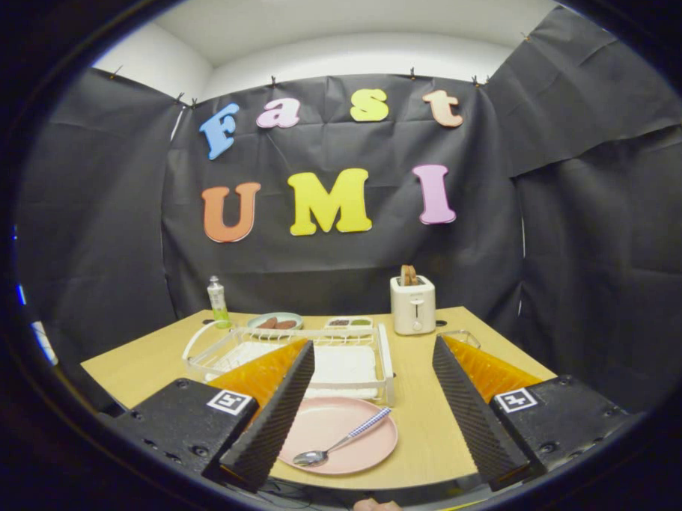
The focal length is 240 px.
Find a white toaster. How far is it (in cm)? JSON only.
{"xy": [413, 304], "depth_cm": 65.3}
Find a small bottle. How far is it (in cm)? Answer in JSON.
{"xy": [216, 301], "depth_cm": 67.6}
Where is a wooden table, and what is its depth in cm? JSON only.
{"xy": [424, 414], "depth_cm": 29.8}
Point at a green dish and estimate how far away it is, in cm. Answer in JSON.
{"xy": [275, 321], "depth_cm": 77.7}
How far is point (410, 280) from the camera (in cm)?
74.8
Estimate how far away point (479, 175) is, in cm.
102.5
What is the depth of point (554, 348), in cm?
70.4
